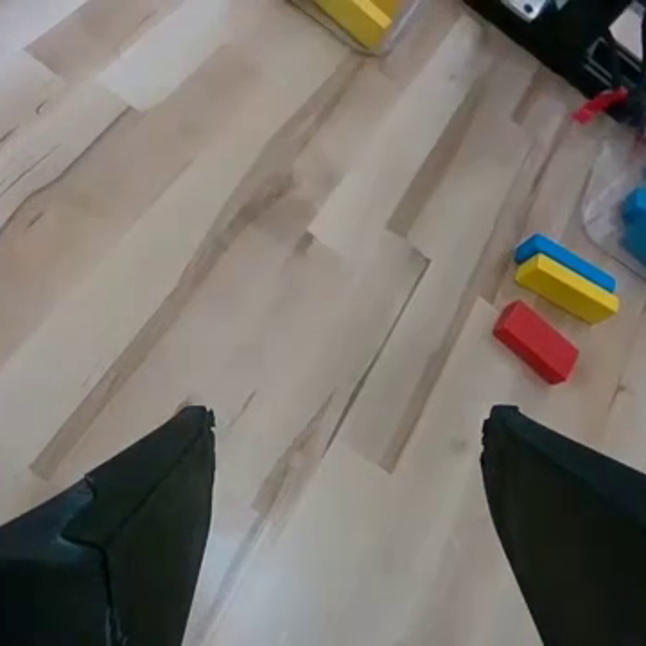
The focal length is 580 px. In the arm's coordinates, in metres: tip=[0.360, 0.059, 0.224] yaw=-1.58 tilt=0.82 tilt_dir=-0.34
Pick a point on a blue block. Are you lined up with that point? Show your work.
Blue block: at (562, 255)
Going straight down, the gripper lands at: (174, 529)
Gap right in the image ≈ 0.269 m
Gap up in the image ≈ 0.202 m
Image right, in the arm's axes = (cos(yaw), sin(yaw)) = (cos(-1.58), sin(-1.58)) = (-0.009, -1.000)
Image up, in the arm's axes = (-sin(yaw), cos(yaw)) = (1.000, -0.009)
Move = gap right · image right + gap up · image up = 0.269 · (-0.009, -1.000) + 0.202 · (1.000, -0.009) = (0.200, -0.271) m
New position = tip + move = (0.360, 0.059) + (0.200, -0.271) = (0.560, -0.212) m
Distance to move = √(0.200² + (-0.271)²) = 0.337 m
Lined up (within 0.02 m)? 0.337 ≥ 0.02, so no
